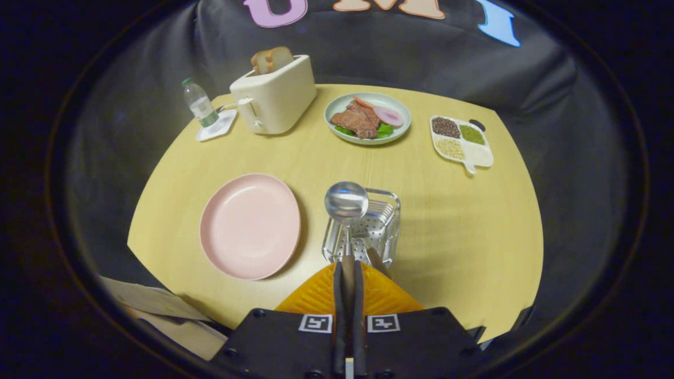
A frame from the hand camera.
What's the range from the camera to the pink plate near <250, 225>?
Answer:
30.7 cm, roughly.
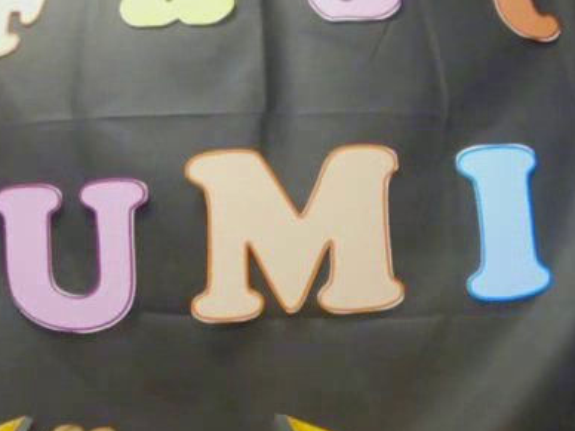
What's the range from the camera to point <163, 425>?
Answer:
74.3 cm, roughly.
